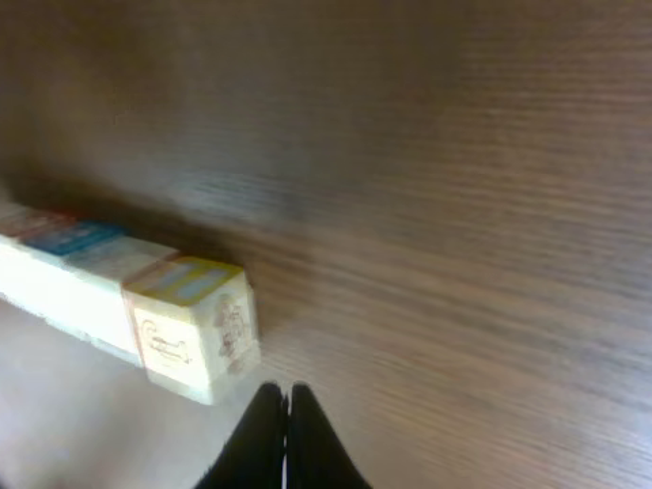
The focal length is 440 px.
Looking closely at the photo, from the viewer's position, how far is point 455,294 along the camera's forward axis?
120 mm

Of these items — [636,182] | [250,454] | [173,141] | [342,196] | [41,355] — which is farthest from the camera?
[41,355]

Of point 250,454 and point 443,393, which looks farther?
point 443,393

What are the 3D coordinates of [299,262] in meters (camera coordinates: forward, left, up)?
(0.140, 0.009, -0.006)

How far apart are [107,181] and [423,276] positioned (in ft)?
0.42

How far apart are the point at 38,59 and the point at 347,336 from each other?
0.16 m

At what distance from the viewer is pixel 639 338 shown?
105mm

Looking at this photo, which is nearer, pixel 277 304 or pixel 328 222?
pixel 328 222

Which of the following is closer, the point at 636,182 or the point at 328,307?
the point at 636,182

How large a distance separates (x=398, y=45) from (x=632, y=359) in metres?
0.09

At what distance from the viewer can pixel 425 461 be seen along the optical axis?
0.475 feet

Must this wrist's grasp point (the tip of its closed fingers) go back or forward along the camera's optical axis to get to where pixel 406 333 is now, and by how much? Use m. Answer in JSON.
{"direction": "forward", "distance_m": 0.037}

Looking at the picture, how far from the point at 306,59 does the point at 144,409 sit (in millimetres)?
189

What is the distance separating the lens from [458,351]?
0.13 meters

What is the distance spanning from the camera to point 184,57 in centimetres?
13.2

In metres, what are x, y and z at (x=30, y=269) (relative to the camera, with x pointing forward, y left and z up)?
(0.160, 0.115, -0.010)

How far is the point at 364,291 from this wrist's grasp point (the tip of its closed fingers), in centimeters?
4.8

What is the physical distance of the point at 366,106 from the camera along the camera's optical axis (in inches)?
4.47

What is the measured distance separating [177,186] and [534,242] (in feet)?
0.37

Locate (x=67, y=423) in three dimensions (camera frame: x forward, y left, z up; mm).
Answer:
(272, 170, -117)

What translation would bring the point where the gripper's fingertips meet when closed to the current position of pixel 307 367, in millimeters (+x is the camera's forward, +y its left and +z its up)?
(60, -3, -8)

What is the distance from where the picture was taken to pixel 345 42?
4.32 inches

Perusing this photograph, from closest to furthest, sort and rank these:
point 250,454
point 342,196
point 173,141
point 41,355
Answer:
point 250,454 → point 342,196 → point 173,141 → point 41,355

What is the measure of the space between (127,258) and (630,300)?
15.0cm

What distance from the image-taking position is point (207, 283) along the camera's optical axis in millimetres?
142

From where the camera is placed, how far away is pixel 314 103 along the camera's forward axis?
0.12m

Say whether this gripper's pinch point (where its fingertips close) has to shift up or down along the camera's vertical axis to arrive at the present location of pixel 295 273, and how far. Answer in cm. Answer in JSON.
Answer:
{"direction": "up", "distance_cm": 2.5}
